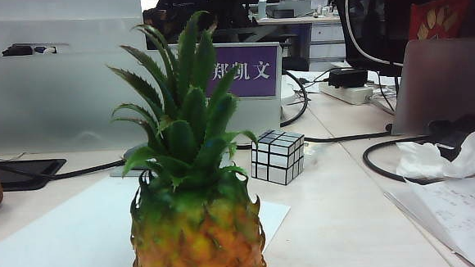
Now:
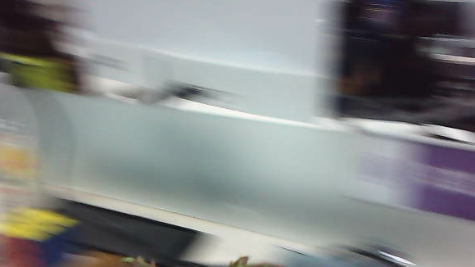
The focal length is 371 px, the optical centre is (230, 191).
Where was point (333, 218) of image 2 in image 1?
hidden
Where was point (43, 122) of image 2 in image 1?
out of view
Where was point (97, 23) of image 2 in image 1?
out of view
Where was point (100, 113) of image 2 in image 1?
out of view
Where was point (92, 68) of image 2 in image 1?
out of view
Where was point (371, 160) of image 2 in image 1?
hidden
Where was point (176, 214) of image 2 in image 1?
[41, 150]
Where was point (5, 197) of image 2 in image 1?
out of view
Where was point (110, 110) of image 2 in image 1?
out of view
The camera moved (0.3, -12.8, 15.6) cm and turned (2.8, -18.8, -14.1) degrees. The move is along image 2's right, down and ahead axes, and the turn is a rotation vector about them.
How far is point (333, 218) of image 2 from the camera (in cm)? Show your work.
Match in image 1: hidden, so can't triangulate
Depth: about 48.2 cm
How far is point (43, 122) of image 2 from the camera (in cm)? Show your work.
Match in image 1: out of view, so can't triangulate
Depth: about 59.9 cm
